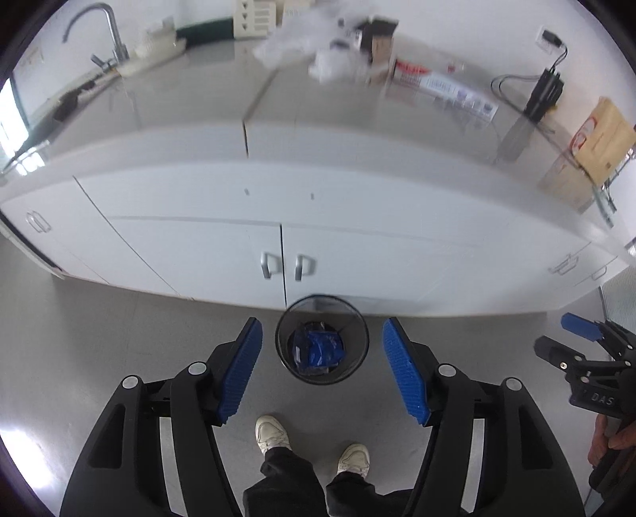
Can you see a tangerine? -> No.
Locate a white cabinet and estimate the distance from the camera (cm). -> (198, 238), 43.1 cm
Please report the distance between the lens and the point at (268, 276). (Unit: cm) -> About 54.8 cm.
Point to the counter. -> (190, 103)
What depth does the camera see the point at (245, 354) at (cm)? -> About 8.5 cm.
please estimate depth for the grey floor @ (119, 338)
(Unit: cm) -> About 73.3 cm.
